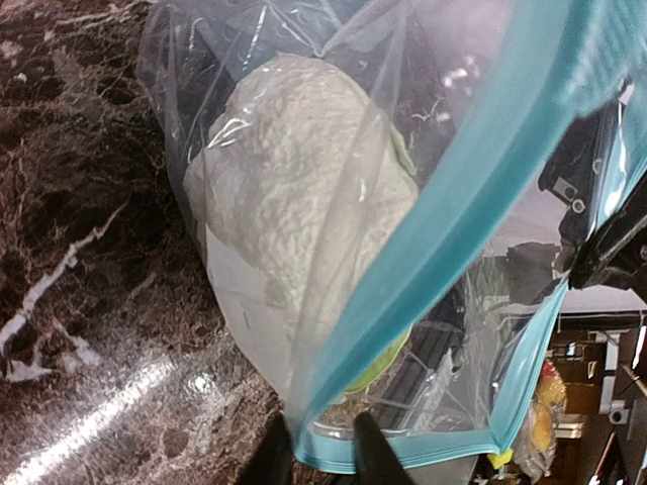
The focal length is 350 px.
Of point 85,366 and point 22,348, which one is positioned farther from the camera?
point 85,366

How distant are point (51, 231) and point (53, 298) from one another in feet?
0.09

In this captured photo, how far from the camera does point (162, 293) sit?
152mm

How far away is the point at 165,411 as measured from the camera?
0.14 m

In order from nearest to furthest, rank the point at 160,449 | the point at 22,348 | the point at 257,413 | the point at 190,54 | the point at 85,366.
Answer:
the point at 22,348 < the point at 85,366 < the point at 160,449 < the point at 190,54 < the point at 257,413

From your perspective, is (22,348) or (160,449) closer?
(22,348)

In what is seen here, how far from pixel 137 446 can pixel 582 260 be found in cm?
19.1

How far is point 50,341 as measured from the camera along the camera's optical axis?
108 millimetres

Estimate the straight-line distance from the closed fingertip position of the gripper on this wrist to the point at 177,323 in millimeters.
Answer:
96

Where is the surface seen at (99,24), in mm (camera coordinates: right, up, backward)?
(-106, 108, -125)

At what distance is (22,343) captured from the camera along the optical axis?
99 mm

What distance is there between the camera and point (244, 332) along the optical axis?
0.569ft

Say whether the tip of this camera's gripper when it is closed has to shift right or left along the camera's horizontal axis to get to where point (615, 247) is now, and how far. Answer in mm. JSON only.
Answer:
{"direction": "right", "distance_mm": 81}

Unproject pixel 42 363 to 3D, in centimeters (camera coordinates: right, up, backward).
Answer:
(-11.0, -4.8, -10.5)

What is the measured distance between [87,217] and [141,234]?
2.7 centimetres

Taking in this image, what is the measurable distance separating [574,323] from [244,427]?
76.1 centimetres

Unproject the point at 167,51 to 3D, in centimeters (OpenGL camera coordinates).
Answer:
(-7.9, 10.3, -15.4)

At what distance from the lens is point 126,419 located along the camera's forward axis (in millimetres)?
129

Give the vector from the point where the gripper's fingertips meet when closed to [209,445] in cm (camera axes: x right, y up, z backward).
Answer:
(-5.9, -5.5, -6.8)

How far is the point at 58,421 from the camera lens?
0.342 feet

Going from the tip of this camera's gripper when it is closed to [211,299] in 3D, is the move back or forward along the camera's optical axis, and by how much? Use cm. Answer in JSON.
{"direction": "forward", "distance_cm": 8.1}

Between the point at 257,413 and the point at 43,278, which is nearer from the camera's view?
the point at 43,278

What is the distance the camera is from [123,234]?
0.14 meters

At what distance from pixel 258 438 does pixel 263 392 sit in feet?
0.10

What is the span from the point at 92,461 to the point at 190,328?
83mm

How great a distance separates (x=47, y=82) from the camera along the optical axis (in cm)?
10.8

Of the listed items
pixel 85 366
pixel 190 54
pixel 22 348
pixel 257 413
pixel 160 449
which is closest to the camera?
pixel 22 348
